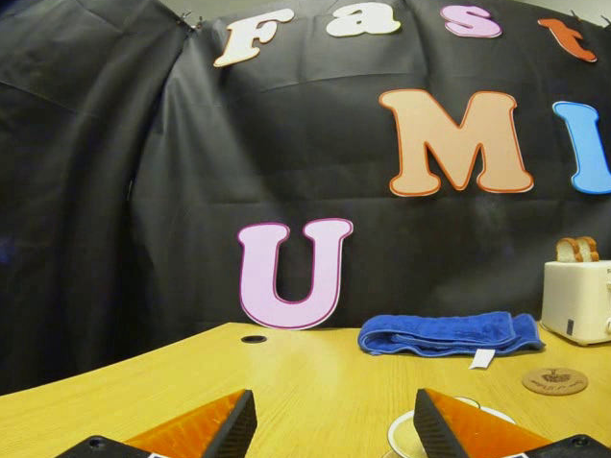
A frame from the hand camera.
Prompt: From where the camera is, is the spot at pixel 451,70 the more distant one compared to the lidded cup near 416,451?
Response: yes

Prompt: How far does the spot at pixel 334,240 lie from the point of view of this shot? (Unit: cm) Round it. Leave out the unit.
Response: 69

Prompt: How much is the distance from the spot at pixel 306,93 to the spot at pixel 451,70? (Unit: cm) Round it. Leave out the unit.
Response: 40

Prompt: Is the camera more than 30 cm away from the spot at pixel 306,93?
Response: yes

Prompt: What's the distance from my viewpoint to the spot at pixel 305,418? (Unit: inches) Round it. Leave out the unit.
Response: 10

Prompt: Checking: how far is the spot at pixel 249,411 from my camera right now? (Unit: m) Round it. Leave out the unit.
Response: 0.12

